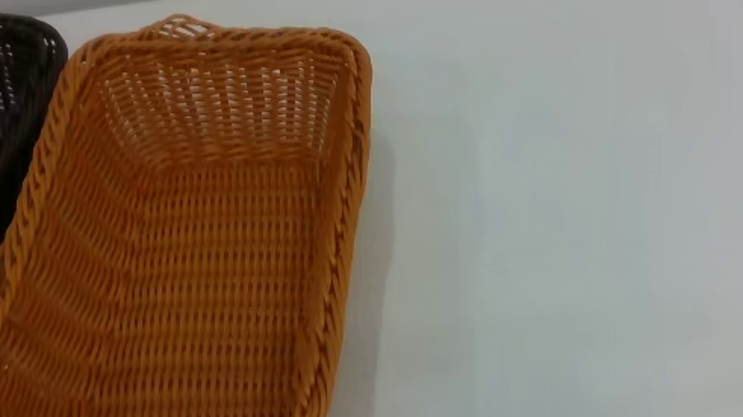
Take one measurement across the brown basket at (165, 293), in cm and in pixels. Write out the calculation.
Actual span ≈ 19.6 cm
Opposite edges: (13, 222), (349, 272)
Apparent span = √((349 - 13)² + (272 - 222)²) = 340 px
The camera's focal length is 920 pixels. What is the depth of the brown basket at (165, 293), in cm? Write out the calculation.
Distance = focal length × actual span / apparent span = 920 × 19.6 / 340 = 53.0 cm
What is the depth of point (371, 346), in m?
0.544
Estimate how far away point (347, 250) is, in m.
0.489
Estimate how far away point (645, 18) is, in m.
0.666
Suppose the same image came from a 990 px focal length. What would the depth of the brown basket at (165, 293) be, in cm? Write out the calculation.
Distance = focal length × actual span / apparent span = 990 × 19.6 / 340 = 57.1 cm
